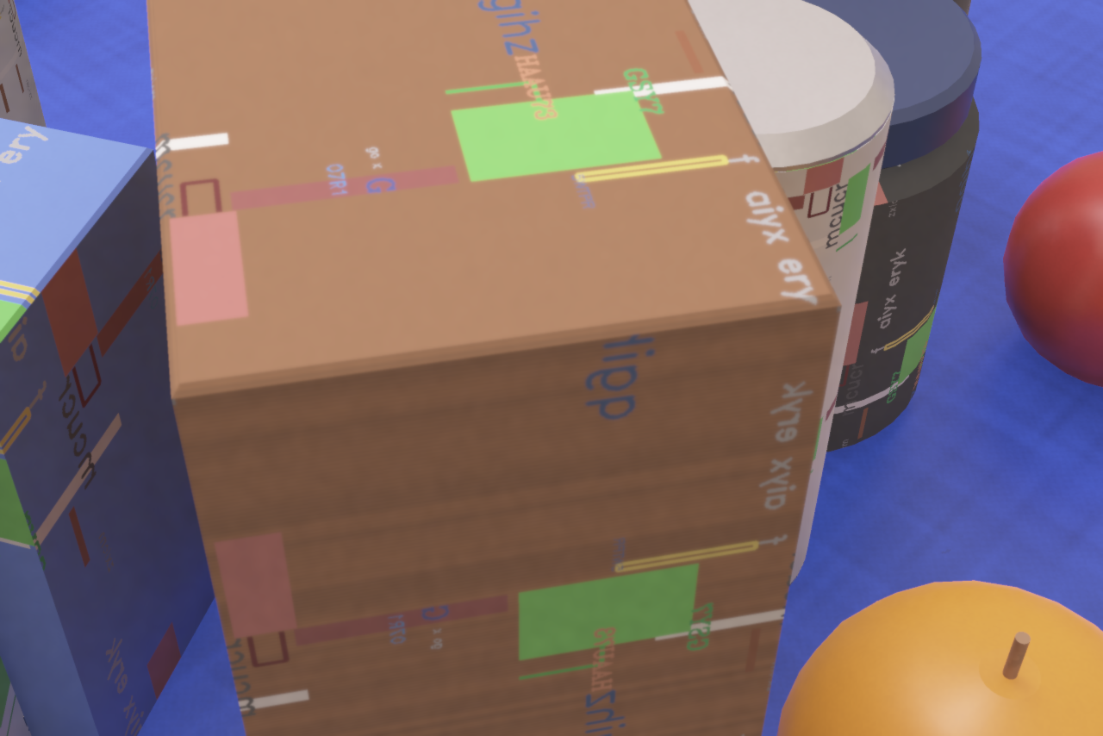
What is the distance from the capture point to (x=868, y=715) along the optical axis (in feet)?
0.902

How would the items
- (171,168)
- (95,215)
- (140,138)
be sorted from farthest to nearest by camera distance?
(140,138) → (95,215) → (171,168)

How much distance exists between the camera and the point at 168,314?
5.32 inches

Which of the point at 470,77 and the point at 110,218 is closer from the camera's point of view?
the point at 470,77

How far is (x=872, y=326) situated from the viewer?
0.365 m

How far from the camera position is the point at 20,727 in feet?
1.048

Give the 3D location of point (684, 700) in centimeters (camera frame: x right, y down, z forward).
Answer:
(1.4, 3.6, 17.5)

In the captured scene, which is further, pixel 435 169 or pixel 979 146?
pixel 979 146

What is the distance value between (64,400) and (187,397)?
6.26 inches

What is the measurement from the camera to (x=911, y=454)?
399 millimetres

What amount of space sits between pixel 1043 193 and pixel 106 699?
250 millimetres

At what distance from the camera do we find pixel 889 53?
343 mm

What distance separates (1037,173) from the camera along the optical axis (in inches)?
18.94

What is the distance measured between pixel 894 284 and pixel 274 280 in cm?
24.3

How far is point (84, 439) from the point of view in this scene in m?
0.288

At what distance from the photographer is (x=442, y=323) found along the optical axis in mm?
134

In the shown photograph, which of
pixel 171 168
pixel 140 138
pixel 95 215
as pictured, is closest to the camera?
pixel 171 168

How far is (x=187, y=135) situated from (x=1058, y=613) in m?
0.197

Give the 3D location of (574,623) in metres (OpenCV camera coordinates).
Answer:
(0.002, 0.026, 0.161)

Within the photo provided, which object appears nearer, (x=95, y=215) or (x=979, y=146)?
(x=95, y=215)

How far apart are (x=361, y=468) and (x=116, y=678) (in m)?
0.204

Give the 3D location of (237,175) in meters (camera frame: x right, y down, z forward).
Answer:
(-0.029, -0.018, 0.148)

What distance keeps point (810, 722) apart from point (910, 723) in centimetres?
2.1
